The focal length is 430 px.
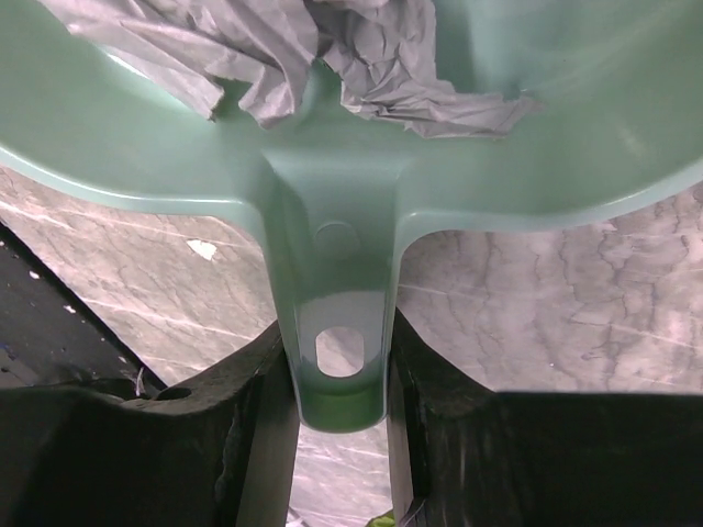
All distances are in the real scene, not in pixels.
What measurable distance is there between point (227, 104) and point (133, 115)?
0.064 ft

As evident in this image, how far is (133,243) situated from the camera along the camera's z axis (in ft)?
0.482

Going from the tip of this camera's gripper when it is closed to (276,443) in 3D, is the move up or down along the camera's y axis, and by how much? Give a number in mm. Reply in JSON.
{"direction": "down", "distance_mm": 19}

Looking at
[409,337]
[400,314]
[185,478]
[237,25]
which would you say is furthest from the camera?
[400,314]

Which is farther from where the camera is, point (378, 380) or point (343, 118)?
point (378, 380)

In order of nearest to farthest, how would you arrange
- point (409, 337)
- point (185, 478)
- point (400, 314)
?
point (185, 478)
point (409, 337)
point (400, 314)

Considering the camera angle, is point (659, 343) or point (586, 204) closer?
point (586, 204)

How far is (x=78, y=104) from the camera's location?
0.278ft

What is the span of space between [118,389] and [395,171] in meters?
0.208

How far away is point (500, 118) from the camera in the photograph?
0.086 meters

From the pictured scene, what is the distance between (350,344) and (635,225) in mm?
101

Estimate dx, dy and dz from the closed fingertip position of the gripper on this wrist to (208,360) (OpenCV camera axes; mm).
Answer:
(-63, 27, 46)

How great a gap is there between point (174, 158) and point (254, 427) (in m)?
0.053

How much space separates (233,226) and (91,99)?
54 mm

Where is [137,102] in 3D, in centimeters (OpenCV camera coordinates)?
(-4.8, -3.4, 9.2)

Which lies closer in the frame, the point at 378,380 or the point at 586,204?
the point at 586,204

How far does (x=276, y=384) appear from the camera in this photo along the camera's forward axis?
0.086 meters

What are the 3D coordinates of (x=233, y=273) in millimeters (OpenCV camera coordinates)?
(-44, 4, 149)

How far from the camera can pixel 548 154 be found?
82 mm

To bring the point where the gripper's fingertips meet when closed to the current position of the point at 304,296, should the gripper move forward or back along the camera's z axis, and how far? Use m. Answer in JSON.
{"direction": "back", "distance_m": 0.043}

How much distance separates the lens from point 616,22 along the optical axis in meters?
0.078

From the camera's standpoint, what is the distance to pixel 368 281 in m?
0.104

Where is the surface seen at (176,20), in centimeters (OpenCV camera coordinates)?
(-3.3, -4.3, 7.6)

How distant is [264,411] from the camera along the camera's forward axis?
77mm

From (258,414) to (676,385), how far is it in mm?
152

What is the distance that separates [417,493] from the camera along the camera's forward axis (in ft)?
0.203

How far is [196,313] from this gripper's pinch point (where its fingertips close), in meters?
0.063
